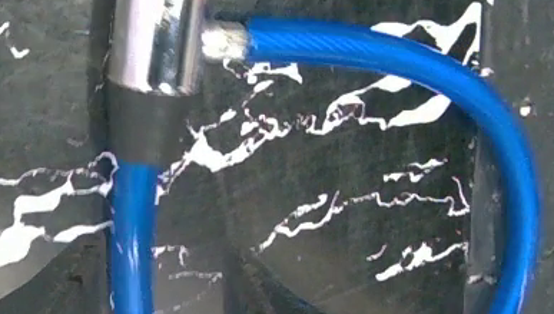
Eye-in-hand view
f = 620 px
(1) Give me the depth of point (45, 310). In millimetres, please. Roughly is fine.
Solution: 91 millimeters.
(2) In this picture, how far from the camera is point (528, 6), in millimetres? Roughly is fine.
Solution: 244 millimeters.
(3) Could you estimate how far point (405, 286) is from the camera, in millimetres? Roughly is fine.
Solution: 267 millimeters.
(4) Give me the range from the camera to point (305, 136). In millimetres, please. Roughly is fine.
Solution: 215 millimeters.
